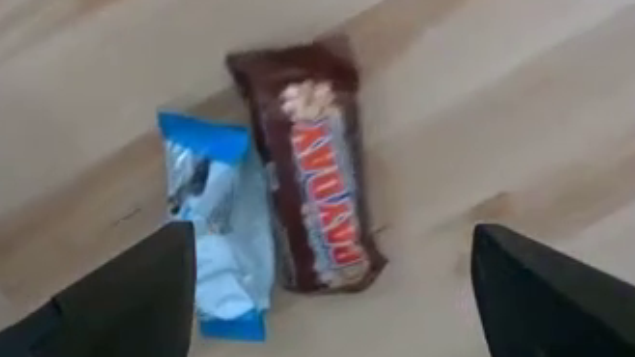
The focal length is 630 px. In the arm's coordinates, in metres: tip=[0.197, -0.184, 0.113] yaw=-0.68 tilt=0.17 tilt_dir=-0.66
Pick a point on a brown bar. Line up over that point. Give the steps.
Brown bar: at (309, 164)
Going straight down, the gripper lands at: (255, 91)
Gap right in the image ≈ 0.017 m
Gap up in the image ≈ -0.024 m
Image right, in the arm's axes = (cos(yaw), sin(yaw)) = (cos(-0.68), sin(-0.68)) = (0.778, -0.629)
Image up, in the arm's axes = (-sin(yaw), cos(yaw)) = (0.629, 0.778)
Move = gap right × image right + gap up × image up = 0.017 × (0.778, -0.629) + (-0.024) × (0.629, 0.778) = (-0.002, -0.029) m
Goal = tip + move = (0.197, -0.184) + (-0.002, -0.029) = (0.195, -0.213) m
Distance to move = √((-0.002)² + (-0.029)²) = 0.029 m
Lined up already (within 0.02 m)? 0.029 ≥ 0.02, so no
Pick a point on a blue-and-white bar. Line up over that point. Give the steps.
Blue-and-white bar: at (217, 222)
Going straight down, the gripper lands at: (255, 91)
Gap right in the image ≈ -0.015 m
Gap up in the image ≈ -0.043 m
Image right, in the arm's axes = (cos(yaw), sin(yaw)) = (cos(-0.68), sin(-0.68)) = (0.778, -0.629)
Image up, in the arm's axes = (-sin(yaw), cos(yaw)) = (0.629, 0.778)
Move = gap right × image right + gap up × image up = -0.015 × (0.778, -0.629) + (-0.043) × (0.629, 0.778) = (-0.039, -0.024) m
Goal = tip + move = (0.197, -0.184) + (-0.039, -0.024) = (0.158, -0.208) m
Distance to move = √((-0.039)² + (-0.024)²) = 0.046 m
Lined up already (within 0.02 m)? 0.046 ≥ 0.02, so no
